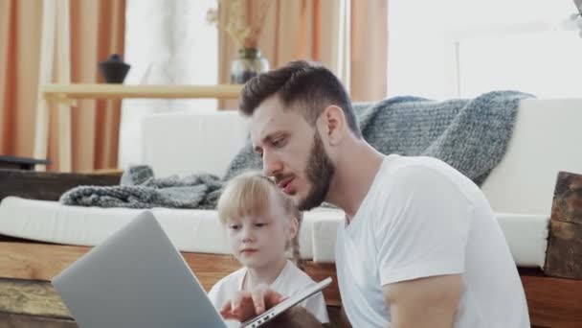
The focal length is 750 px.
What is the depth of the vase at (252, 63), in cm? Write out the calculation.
Opposite edges: (230, 67), (269, 67)
Actual size ~ 13.6 cm
Size in pixels = 269 - 230 = 39 px
Depth = focal length * actual size / size in pixels = 750 * 13.6 / 39 = 261.5 cm
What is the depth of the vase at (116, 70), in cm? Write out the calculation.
Opposite edges: (98, 67), (130, 67)
Actual size ~ 11.6 cm
Size in pixels = 130 - 98 = 32 px
Depth = focal length * actual size / size in pixels = 750 * 11.6 / 32 = 271.9 cm
